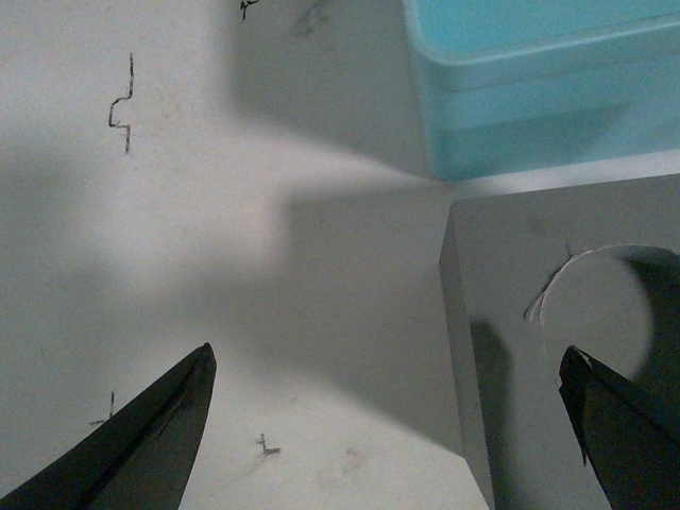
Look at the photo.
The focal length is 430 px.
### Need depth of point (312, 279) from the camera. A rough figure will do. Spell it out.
Twenty-two centimetres.

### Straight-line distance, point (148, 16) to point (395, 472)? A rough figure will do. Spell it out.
Thirty-two centimetres.

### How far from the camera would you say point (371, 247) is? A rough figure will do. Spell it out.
Twenty-two centimetres.

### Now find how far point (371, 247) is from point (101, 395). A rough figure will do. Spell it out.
Sixteen centimetres.

